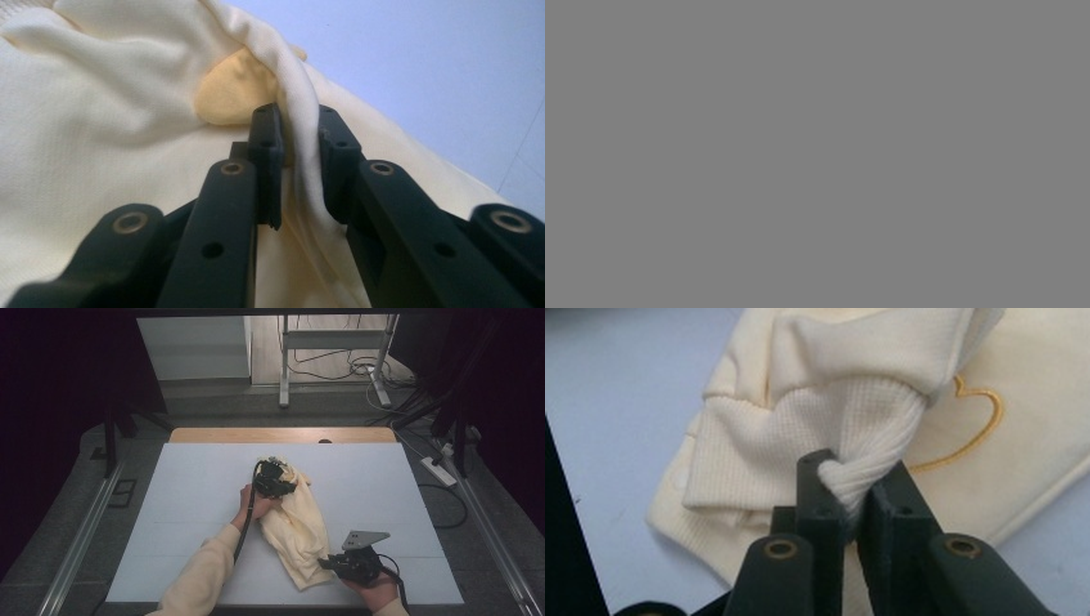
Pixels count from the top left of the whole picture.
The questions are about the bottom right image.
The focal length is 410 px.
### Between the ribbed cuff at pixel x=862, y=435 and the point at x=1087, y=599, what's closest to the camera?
the ribbed cuff at pixel x=862, y=435

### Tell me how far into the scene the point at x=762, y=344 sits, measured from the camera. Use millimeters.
144 mm

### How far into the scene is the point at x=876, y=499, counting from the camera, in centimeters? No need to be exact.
8 cm

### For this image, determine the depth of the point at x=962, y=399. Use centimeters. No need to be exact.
15 cm

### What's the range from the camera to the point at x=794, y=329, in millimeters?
132 mm

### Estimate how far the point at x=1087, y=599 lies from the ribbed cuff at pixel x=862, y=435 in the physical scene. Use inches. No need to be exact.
3 in

